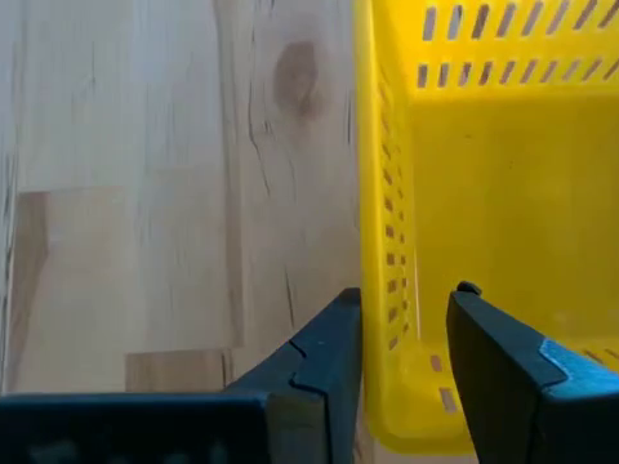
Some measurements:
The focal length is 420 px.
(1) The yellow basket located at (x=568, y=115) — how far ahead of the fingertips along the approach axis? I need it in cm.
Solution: Approximately 6.5 centimeters.
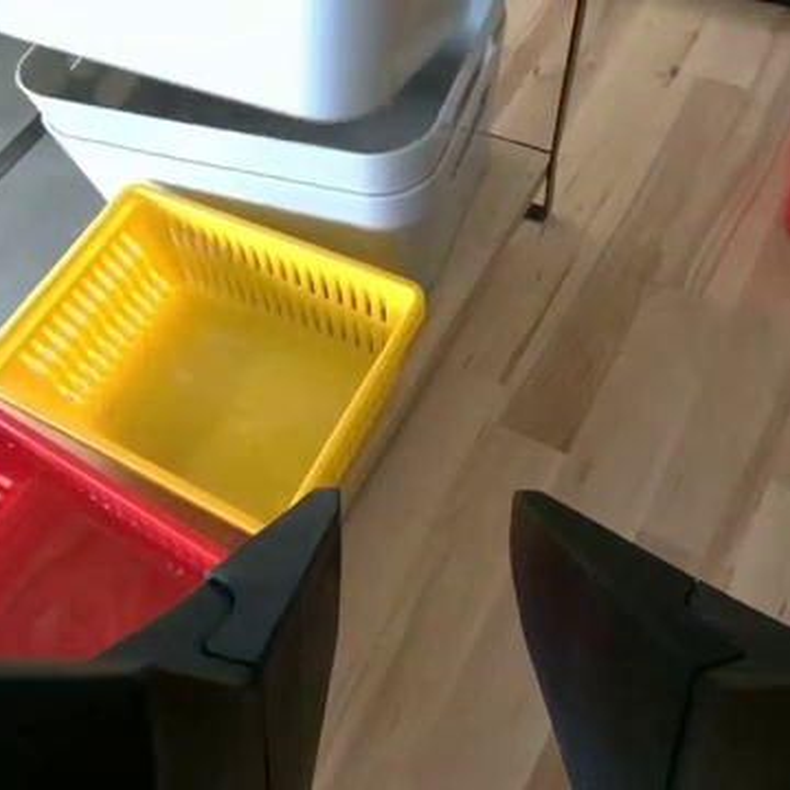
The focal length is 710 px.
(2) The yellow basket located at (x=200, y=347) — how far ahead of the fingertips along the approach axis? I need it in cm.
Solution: Approximately 28.8 centimeters.
